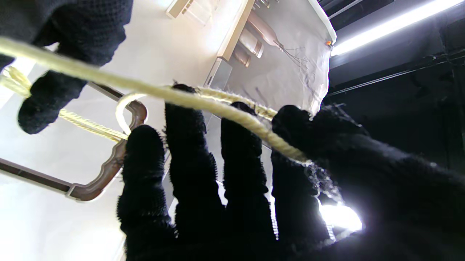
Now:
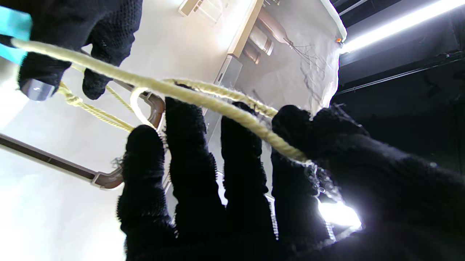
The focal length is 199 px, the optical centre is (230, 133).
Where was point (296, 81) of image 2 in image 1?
[287, 83]
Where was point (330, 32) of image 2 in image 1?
[319, 35]
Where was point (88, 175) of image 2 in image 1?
[62, 187]
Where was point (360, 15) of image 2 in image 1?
[349, 18]
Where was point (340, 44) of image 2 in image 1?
[330, 47]
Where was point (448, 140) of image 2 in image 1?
[436, 140]
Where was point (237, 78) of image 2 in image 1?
[227, 81]
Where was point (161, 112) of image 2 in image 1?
[142, 118]
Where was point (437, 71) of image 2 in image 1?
[425, 73]
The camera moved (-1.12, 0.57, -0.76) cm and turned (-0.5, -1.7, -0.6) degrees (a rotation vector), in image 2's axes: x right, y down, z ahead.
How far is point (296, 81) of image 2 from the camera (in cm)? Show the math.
Same point in image 1: (287, 83)
Lens distortion: small
Without the rotation = (287, 83) rotated by (0.5, 1.7, 0.6) degrees = (294, 81)
Parallax in x = 294 - 296 = -2 px, too small to triangulate
Estimated depth ≈ 76.5 cm
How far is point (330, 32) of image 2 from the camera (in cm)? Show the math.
Same point in image 1: (319, 35)
Lens distortion: small
Without the rotation = (319, 35) rotated by (0.5, 1.7, 0.6) degrees = (328, 32)
Parallax in x = 328 - 330 = -2 px, too small to triangulate
Estimated depth ≈ 95.5 cm
